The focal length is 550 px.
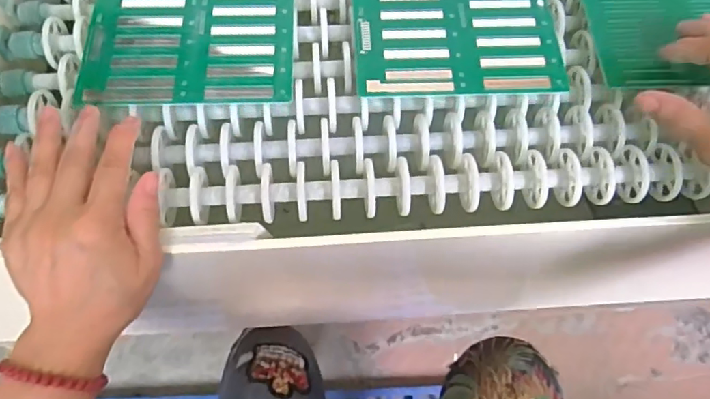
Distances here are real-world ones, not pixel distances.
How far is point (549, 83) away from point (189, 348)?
3.699 feet

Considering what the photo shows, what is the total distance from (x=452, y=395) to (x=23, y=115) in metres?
0.566

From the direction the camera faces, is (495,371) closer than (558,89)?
No

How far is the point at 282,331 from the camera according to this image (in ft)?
2.345

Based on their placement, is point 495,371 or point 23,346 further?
point 495,371

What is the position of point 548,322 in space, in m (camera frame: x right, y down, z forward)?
(0.439, 0.277, 1.282)

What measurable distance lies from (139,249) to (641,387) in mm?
1274

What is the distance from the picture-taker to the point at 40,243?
32.5 cm

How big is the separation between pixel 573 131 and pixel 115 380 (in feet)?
3.950

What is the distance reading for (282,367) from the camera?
0.661m

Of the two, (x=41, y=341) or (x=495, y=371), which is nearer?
(x=41, y=341)

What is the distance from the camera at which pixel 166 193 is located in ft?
1.258

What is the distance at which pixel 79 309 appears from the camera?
32.4 centimetres

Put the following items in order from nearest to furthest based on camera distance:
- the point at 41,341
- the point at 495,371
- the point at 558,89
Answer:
the point at 41,341 < the point at 558,89 < the point at 495,371

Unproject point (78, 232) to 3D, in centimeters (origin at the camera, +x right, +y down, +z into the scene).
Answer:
(-16.3, 1.9, 32.2)

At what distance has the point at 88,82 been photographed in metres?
0.392

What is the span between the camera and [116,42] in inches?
16.00

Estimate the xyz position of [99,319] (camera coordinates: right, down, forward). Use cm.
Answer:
(-15.2, 7.0, 32.9)

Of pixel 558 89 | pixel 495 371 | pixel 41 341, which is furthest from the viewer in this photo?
pixel 495 371

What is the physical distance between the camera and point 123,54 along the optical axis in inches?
15.83

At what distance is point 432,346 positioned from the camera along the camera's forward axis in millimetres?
1271

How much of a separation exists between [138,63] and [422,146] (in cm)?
22.0

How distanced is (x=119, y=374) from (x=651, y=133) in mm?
1235
